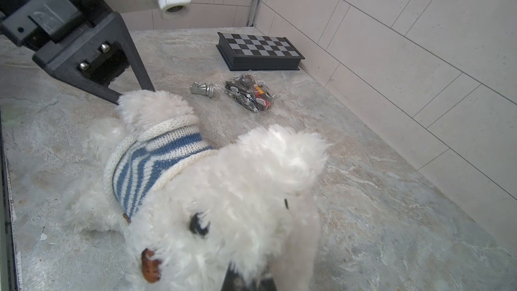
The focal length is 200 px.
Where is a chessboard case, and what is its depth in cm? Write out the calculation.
Position in the image: (248, 52)
Opposite edges: (219, 51), (304, 57)
Span in the image = sqrt((304 - 219)^2 + (57 - 51)^2) = 85 px
Physical span ≈ 26.0 cm
Distance from the camera = focal length * physical span / span in the image = 200 * 26.0 / 85 = 61.2 cm
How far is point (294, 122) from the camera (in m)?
0.49
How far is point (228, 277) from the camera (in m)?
0.07
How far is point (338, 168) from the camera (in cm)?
43.6
